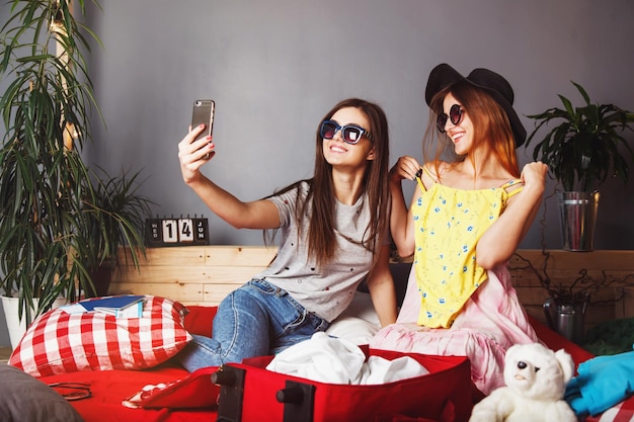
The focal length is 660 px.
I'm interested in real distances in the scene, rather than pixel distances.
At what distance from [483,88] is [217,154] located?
1.73 meters

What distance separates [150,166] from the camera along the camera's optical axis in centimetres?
347

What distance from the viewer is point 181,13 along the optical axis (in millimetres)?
3494

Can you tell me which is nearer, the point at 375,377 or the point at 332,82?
the point at 375,377

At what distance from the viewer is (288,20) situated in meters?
3.47

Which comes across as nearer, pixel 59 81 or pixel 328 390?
pixel 328 390

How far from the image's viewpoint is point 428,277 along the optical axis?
2018mm

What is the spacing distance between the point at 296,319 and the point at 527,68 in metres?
2.02

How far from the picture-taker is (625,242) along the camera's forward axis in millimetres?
3410

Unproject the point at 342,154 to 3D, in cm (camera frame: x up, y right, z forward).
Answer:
(18, 8, 215)

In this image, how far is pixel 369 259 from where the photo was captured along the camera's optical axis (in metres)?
2.22

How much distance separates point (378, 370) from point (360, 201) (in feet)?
3.12

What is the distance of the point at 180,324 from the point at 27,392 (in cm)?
85

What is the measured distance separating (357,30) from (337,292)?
1743 millimetres

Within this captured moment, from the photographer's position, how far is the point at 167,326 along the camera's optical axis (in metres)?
2.05

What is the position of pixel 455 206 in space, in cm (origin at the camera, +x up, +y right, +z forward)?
(1, 42, 204)

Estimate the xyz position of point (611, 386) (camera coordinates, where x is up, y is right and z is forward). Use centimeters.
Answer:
(-37, 62, 141)

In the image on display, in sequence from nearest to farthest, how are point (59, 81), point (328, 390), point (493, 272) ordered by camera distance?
point (328, 390) < point (493, 272) < point (59, 81)

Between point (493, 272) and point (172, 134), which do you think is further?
point (172, 134)

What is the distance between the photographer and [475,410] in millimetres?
1345

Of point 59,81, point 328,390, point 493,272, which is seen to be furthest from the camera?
point 59,81

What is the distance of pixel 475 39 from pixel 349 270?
5.82ft

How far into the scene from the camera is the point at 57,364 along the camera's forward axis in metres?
2.01
